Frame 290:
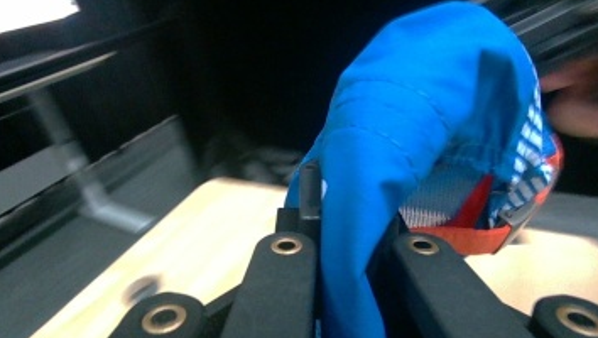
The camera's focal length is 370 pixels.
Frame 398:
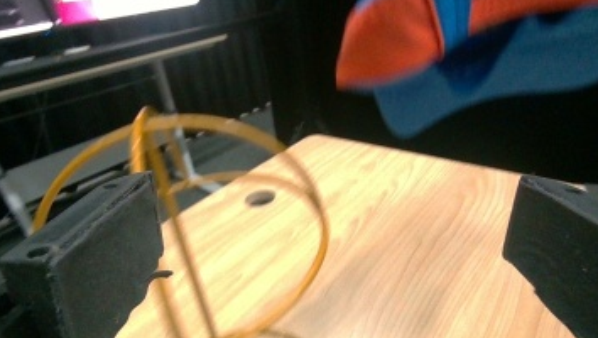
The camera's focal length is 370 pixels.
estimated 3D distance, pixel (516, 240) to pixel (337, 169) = 0.56 metres
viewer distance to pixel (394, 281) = 0.40 metres
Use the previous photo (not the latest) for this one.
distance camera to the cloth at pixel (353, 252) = 0.07 metres
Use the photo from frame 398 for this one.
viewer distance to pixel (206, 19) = 2.16 metres
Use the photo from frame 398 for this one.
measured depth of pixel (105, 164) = 1.70 metres
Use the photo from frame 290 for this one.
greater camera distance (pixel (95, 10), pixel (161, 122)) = Pixel (161, 122)
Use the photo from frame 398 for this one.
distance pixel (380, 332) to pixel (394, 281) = 0.07 metres
